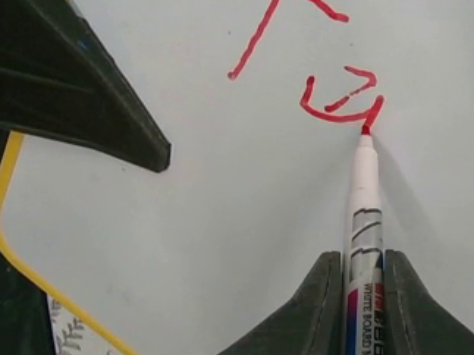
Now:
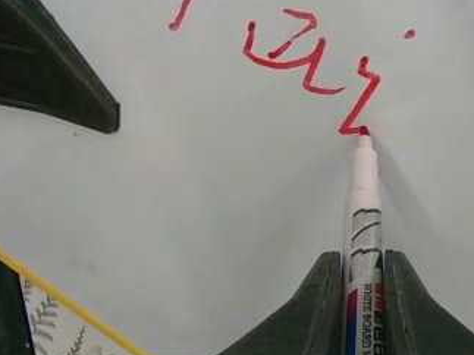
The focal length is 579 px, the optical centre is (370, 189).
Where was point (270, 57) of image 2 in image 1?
[327, 111]
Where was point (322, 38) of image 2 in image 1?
[380, 96]
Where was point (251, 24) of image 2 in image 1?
[310, 78]
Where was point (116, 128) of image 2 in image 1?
[165, 167]
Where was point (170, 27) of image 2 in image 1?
[229, 75]
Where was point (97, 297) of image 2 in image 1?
[130, 326]
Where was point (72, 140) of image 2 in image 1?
[120, 175]
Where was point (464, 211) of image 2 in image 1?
out of view
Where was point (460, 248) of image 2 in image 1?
out of view
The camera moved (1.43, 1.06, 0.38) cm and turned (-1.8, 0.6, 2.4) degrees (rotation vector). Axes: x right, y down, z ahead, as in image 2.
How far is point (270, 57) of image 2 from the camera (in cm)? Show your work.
In image 1: (327, 111)
Lens distortion: small
Corrected for the turn = (327, 111) rotated by (1.8, -0.6, -2.4) degrees = (317, 94)
Parallax in x = 317 − 270 = 47 px
Pixels from centre = 317 − 370 = -53 px
Depth = (focal length × move right − pixels from centre × move ahead) / parallax = (579 × 1.43 − (-53) × 0.38) / 47 = (827.97 − (-20.14)) / 47 = 848.11 / 47 = 18.0 cm
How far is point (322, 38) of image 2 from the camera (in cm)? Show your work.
In image 1: (380, 96)
Lens distortion: small
Corrected for the turn = (380, 96) rotated by (1.8, -0.6, -2.4) degrees = (370, 77)
Parallax in x = 370 − 322 = 48 px
Pixels from centre = 370 − 370 = 0 px
Depth = (focal length × move right − pixels from centre × move ahead) / parallax = (579 × 1.43 − 0 × 0.38) / 48 = (827.97 − 0) / 48 = 827.97 / 48 = 17.2 cm
